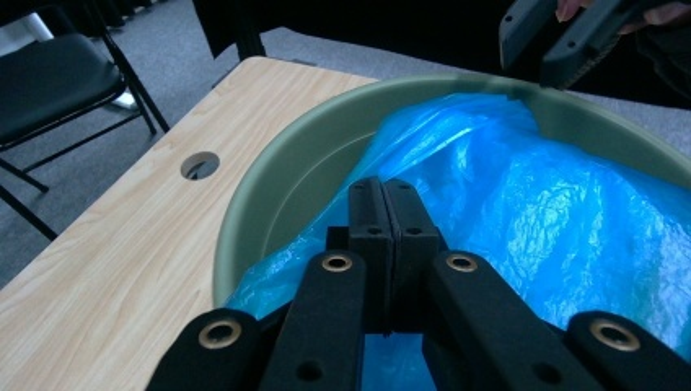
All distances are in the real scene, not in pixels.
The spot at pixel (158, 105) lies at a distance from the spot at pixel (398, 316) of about 171 centimetres.
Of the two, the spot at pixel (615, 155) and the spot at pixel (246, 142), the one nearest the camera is the spot at pixel (615, 155).
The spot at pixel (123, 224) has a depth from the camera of 40 centimetres.
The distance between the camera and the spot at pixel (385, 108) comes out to 22 centimetres.
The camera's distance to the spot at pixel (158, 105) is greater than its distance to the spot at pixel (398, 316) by 144 centimetres.
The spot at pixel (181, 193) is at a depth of 43 centimetres.
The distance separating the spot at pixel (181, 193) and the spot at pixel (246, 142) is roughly 11 centimetres.
